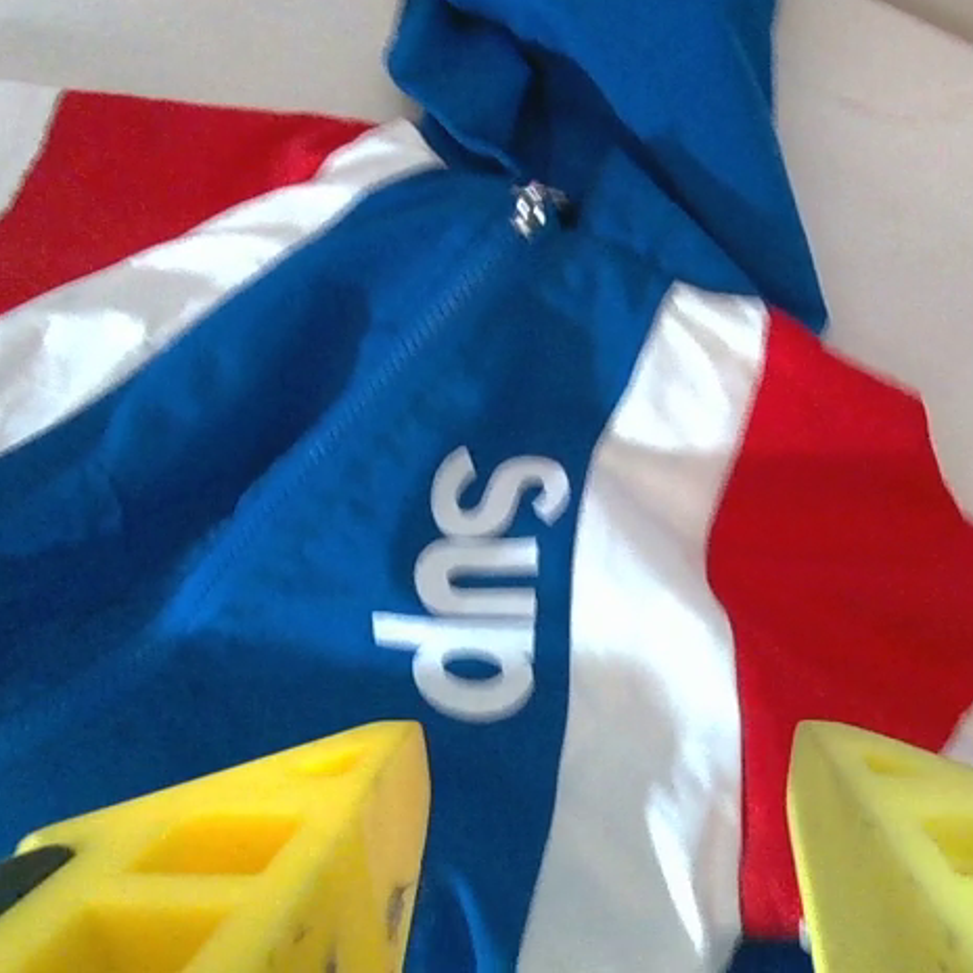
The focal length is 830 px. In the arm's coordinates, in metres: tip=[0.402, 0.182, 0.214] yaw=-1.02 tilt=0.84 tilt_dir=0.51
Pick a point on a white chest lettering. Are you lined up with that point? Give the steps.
White chest lettering: pixel (469, 584)
Spot straight below the gripper: (580, 781)
Gap right in the image ≈ -0.036 m
Gap up in the image ≈ 0.060 m
Image right, in the arm's axes = (cos(yaw), sin(yaw)) = (cos(-1.02), sin(-1.02)) = (0.523, -0.852)
Image up, in the arm's axes = (-sin(yaw), cos(yaw)) = (0.852, 0.523)
Move = gap right × image right + gap up × image up = -0.036 × (0.523, -0.852) + 0.060 × (0.852, 0.523) = (0.032, 0.062) m
Target = tip + move = (0.402, 0.182) + (0.032, 0.062) = (0.434, 0.244) m
Length of the move = √(0.032² + 0.062²) = 0.070 m
Lined up (within 0.02 m)? 0.070 ≥ 0.02, so no
